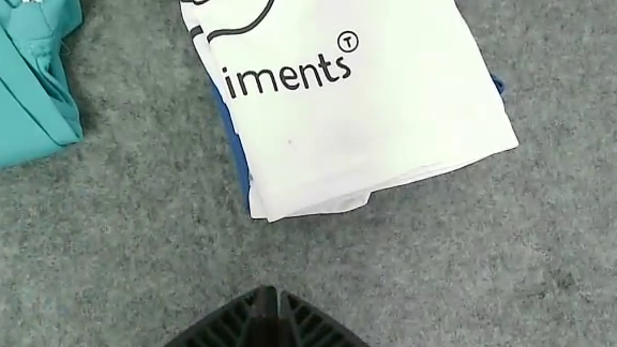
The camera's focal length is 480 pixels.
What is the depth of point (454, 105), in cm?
26.6
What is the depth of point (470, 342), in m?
0.303
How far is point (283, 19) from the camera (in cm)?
26.4
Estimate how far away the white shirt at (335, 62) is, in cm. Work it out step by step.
Physical span ≈ 14.3 cm
Opposite edges: (218, 101), (464, 20)
Apparent span = sqrt((464 - 218)^2 + (101 - 20)^2) = 259 px
Distance = focal length * physical span / apparent span = 480 * 14.3 / 259 = 26.5 cm
